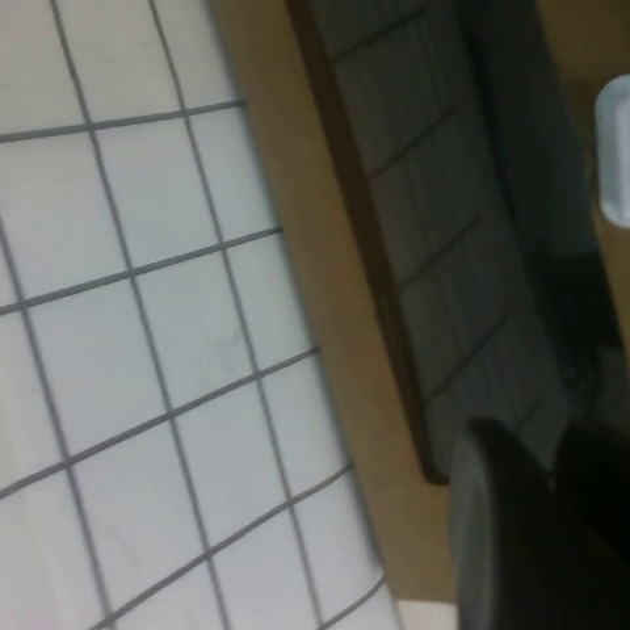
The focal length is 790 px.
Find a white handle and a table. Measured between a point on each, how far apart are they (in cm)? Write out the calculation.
White handle: at (626, 147), depth ≈ 21.0 cm
Table: at (19, 327), depth ≈ 23.0 cm
Difference in the image plane ≈ 17.2 cm
Depth difference = 23.0 − 21.0 = 2.0 cm
Total distance = √(difference in the image plane² + depth difference²) = √(17.2² + 2.0²) = 17.3 cm
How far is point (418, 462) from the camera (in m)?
0.280
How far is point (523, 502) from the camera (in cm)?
8.6
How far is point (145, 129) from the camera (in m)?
0.268
